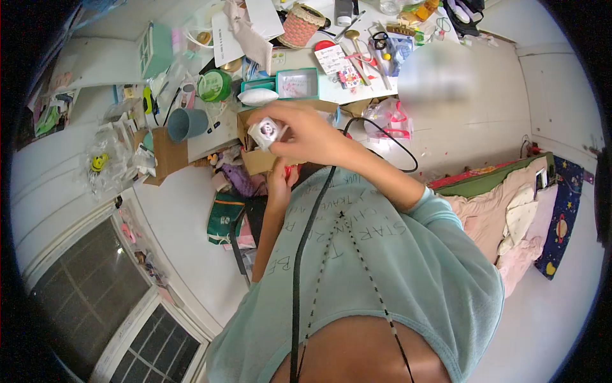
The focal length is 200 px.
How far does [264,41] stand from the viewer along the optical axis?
1.097ft

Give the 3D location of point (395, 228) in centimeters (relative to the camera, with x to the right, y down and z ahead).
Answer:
(10.6, 3.9, 22.5)

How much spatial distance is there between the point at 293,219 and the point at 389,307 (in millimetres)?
241

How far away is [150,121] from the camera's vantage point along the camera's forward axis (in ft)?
1.682

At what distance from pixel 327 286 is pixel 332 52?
1.703 ft

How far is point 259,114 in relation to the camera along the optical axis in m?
0.222

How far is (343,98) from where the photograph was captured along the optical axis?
0.476m

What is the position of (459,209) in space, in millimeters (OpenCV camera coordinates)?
(756, 66, 779)

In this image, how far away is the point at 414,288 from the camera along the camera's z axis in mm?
152

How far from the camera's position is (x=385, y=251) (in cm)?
19.9

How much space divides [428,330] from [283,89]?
56.7cm

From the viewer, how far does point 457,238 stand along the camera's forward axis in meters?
0.191

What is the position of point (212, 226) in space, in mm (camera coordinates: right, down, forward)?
(-548, 167, 989)

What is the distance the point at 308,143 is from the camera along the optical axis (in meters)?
0.227

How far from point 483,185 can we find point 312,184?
1.019 metres

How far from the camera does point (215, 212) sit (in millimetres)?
1071

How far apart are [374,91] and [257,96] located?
1.009 feet
